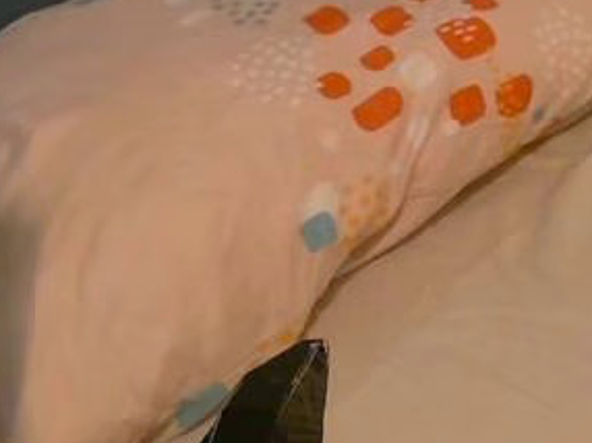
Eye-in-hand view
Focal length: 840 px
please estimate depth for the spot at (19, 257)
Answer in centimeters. around 50.5 cm
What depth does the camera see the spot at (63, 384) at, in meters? around 0.471 m
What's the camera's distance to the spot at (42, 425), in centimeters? around 46.7 cm
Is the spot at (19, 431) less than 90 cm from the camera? yep
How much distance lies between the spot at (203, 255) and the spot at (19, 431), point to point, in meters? around 0.134 m
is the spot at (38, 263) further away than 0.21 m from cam yep
